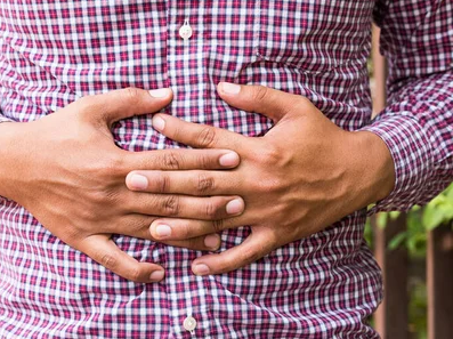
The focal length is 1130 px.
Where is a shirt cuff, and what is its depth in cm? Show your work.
Location: (404, 160)
Edges: (402, 114), (406, 210)
Size in pixels = sqrt((406 - 402)^2 + (210 - 114)^2) = 96 px
Physical size ≈ 7.3 cm
Distance = focal length * physical size / size in pixels = 1130 * 7.3 / 96 = 85.9 cm
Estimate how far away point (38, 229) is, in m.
0.834
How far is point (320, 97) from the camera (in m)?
0.827
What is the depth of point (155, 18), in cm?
80.4
